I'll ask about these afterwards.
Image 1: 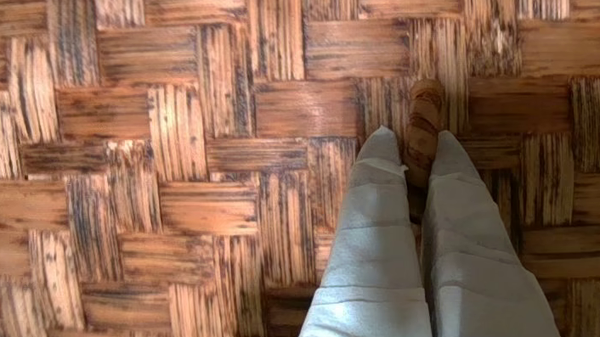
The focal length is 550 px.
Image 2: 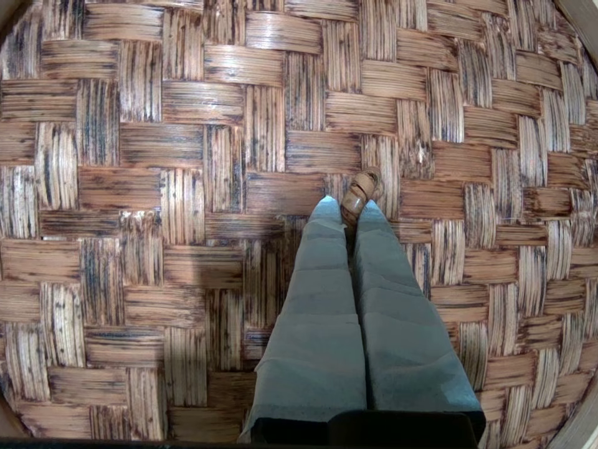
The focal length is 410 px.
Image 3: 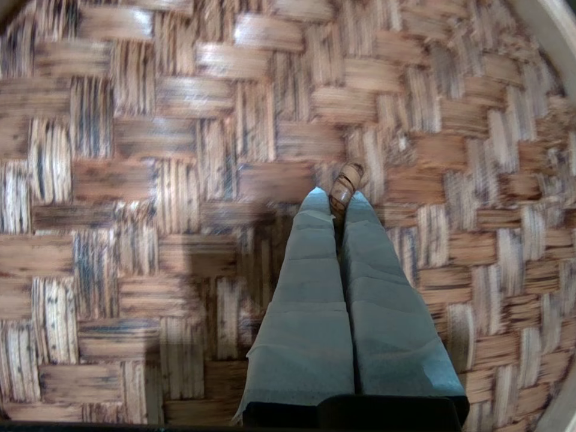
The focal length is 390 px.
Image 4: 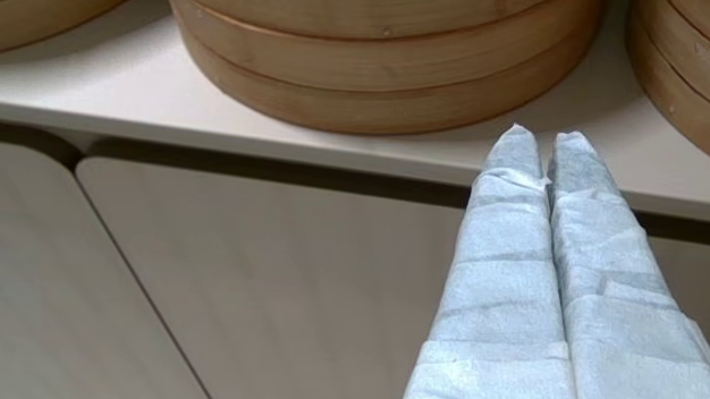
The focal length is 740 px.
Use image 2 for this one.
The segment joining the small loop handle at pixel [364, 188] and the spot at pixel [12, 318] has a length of 12cm.
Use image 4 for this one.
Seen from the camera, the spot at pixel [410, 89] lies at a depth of 39cm.
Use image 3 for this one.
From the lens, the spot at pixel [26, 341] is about 13cm away.
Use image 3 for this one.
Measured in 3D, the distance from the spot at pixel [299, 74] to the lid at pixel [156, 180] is 6cm.
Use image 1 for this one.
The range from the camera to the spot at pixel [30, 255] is 16cm.
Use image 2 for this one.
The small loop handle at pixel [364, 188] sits 14cm from the camera.
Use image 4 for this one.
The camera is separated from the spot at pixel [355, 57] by 38cm.
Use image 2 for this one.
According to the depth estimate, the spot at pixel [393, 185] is 15cm from the camera.
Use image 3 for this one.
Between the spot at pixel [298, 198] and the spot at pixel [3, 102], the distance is 10cm.
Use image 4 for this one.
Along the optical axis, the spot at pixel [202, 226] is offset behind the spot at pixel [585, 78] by 10cm.
